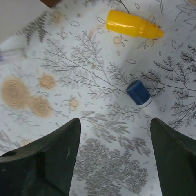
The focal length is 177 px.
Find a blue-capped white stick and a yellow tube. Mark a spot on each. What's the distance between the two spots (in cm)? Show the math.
Blue-capped white stick: at (138, 92), depth ≈ 19.6 cm
Yellow tube: at (133, 25), depth ≈ 17.9 cm
Offset across the image ≈ 6.8 cm
Depth offset = 19.6 - 17.9 = 1.7 cm
Total distance = √(offset across the image² + depth offset²) = √(6.8² + 1.7²) = 7.0 cm
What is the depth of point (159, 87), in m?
0.21
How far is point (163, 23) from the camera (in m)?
0.19
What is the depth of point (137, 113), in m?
0.22
